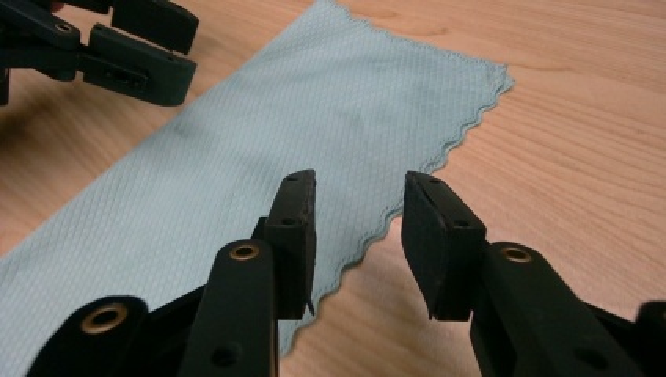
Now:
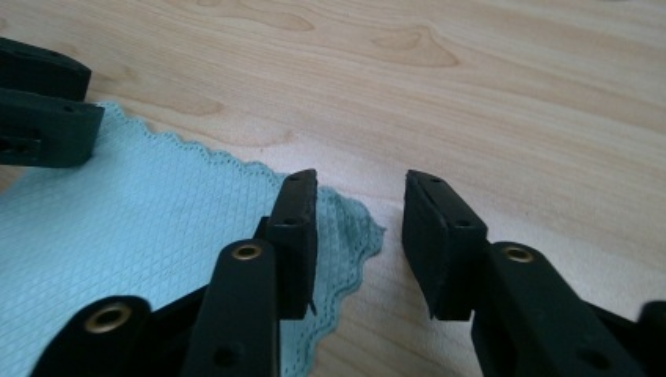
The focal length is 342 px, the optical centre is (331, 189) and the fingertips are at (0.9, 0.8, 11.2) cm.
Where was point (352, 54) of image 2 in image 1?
out of view
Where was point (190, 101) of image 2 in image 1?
[374, 10]
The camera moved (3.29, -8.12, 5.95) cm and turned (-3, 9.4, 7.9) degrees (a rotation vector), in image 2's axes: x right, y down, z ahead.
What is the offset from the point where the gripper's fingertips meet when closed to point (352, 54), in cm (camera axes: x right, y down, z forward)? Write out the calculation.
In image 1: out of view, so can't triangulate
Depth by eye: about 14.8 cm
Right of the camera = (x - centre x) * depth / focal length = (352 - 331) * 14.8 / 342 = 0.9 cm
Down from the camera = (y - centre y) * depth / focal length = (54 - 189) * 14.8 / 342 = -5.8 cm
Offset = (right, down, depth) - fingertips = (0.9, -5.8, 14.8) - (0.9, 0.8, 11.2) = (0.0, -6.6, 3.6) cm
Between the fingers? no
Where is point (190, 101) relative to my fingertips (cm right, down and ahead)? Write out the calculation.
In image 1: (374, 10)
Lens distortion: small
Corrected for the turn = (374, 10) rotated by (3, -9.4, -7.9) degrees = (291, -14)
Disparity in y = -14 - 101 = -115 px
Pixels from centre = -14 - 189 = -203 px
Depth = (focal length * move down - pixels from centre * move ahead) / disparity = (342 * (-8.12) - (-203) * 5.95) / (-115) = (-2777.04 - (-1207.85)) / (-115) = -1569.19 / (-115) = 13.6 cm
Right of the camera = (x - centre x) * depth / focal length = (190 - 331) * 13.6 / 342 = -5.6 cm
Down from the camera = (y - centre y) * depth / focal length = (101 - 189) * 13.6 / 342 = -3.5 cm
Offset = (right, down, depth) - fingertips = (-5.6, -3.5, 13.6) - (0.9, 0.8, 11.2) = (-6.5, -4.3, 2.4) cm
Between the fingers? no
